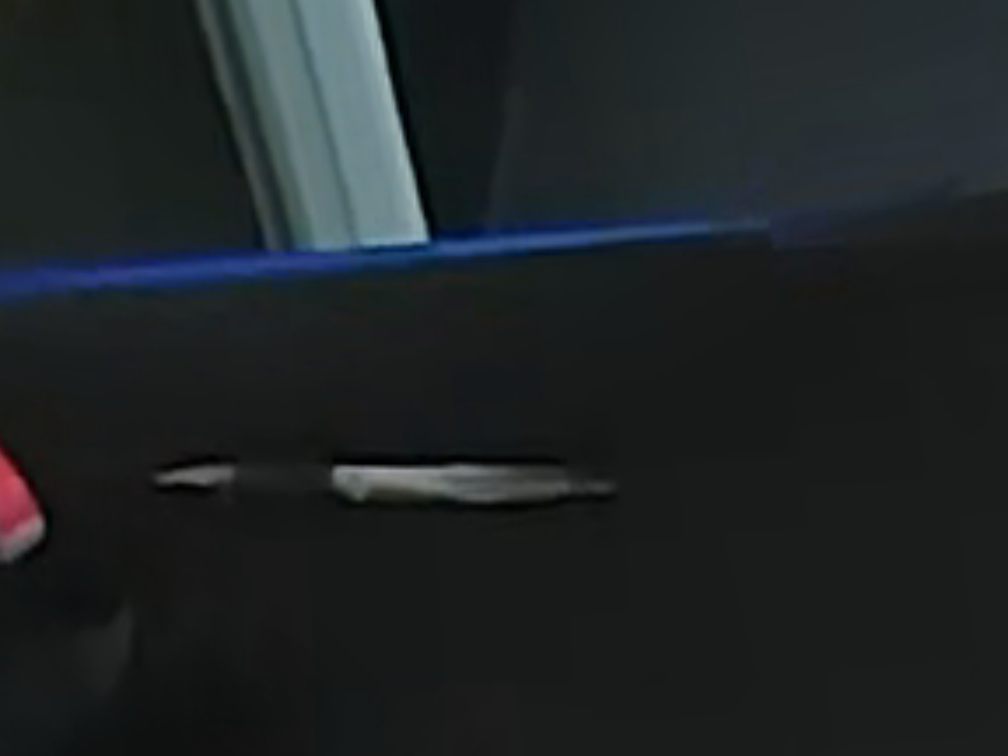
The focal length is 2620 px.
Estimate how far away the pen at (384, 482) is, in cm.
74.3
